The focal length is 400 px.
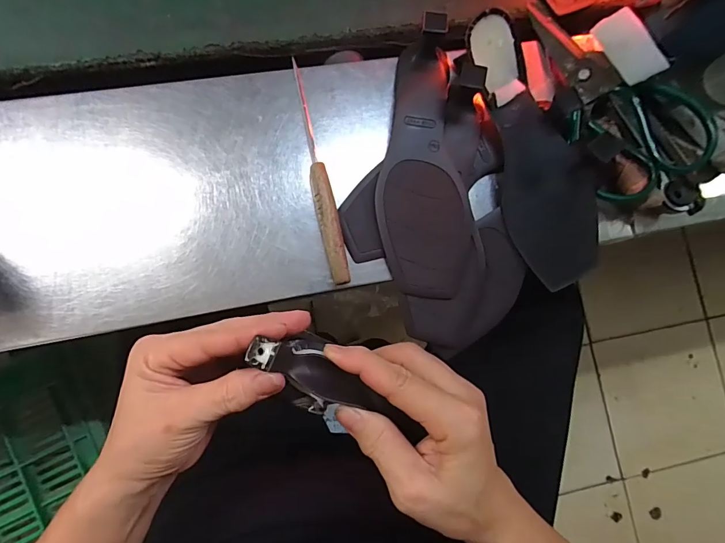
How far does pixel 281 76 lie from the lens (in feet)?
1.14

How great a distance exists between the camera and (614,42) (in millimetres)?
325

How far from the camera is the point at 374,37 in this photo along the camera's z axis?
37.8cm

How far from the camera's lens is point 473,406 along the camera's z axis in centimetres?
22.1

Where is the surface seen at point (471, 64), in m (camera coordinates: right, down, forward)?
(0.087, -0.165, 0.315)

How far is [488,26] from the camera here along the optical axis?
1.028 ft

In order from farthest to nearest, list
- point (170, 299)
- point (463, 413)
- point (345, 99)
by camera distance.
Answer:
point (345, 99) → point (170, 299) → point (463, 413)

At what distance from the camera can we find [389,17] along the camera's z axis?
38.4cm

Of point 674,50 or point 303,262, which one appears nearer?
point 303,262

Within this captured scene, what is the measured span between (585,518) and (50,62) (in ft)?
5.22

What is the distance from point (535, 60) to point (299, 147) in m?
0.24

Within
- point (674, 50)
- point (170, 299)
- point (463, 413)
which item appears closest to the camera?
point (463, 413)

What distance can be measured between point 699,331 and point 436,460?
1501 millimetres

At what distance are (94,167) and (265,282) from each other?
0.17 meters

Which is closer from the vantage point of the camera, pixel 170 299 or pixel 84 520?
pixel 84 520

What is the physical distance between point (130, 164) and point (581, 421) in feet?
4.54

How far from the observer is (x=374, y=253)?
335mm

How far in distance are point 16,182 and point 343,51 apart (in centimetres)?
29.7

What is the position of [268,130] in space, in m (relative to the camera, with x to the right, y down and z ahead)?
(-0.081, -0.121, 0.340)

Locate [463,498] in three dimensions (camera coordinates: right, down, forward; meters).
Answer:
(0.056, 0.124, 0.217)

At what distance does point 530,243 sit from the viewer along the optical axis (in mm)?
342

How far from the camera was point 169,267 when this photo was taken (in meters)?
0.32

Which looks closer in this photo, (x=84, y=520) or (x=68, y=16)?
(x=84, y=520)
